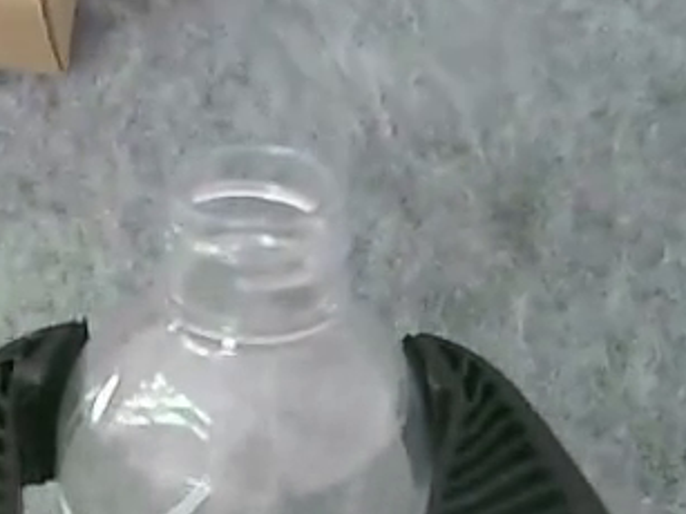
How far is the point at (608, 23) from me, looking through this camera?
25.2cm
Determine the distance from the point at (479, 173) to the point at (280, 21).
6.0cm
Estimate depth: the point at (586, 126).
24.7cm
